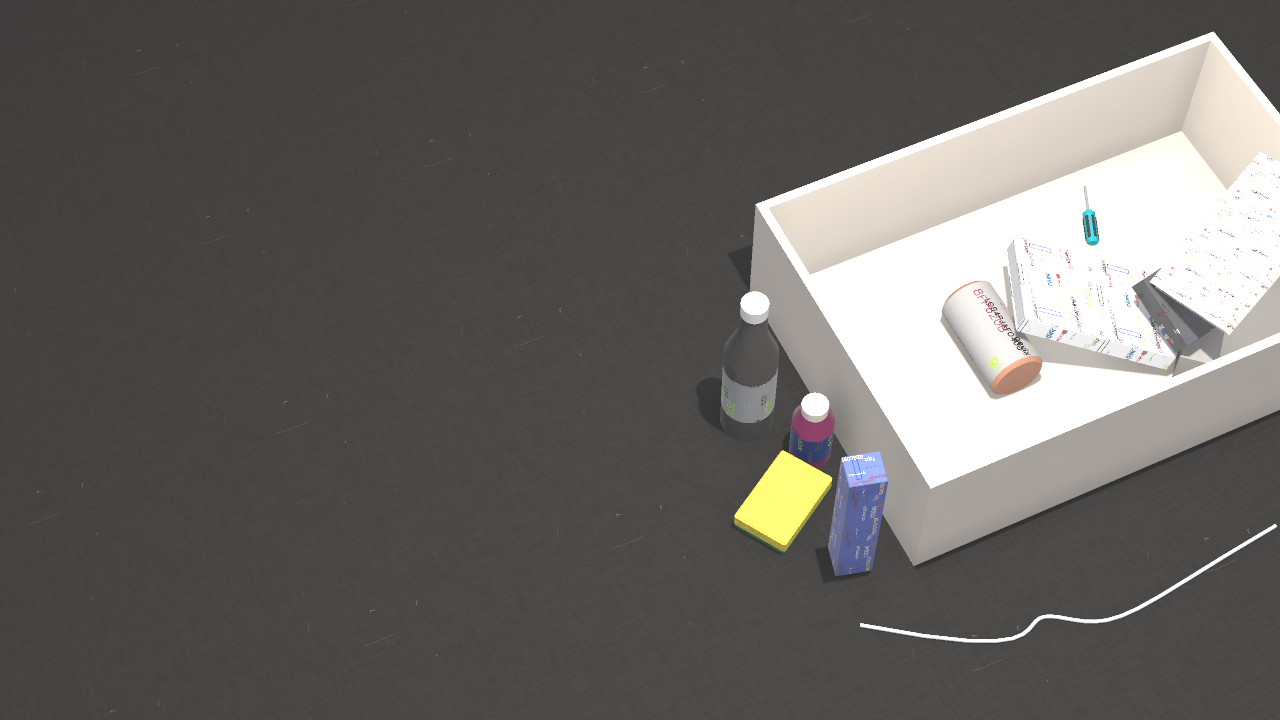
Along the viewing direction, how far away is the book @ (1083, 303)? ~2.5 m.
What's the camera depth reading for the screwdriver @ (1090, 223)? ~2.6 m.
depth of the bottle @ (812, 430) ~2.4 m.
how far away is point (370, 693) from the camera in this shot ~2.3 m.
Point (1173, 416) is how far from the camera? ~2.3 m.
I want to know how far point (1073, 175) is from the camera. ~2.6 m.
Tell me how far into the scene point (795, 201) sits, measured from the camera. ~2.4 m.
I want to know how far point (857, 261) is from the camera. ~2.6 m.
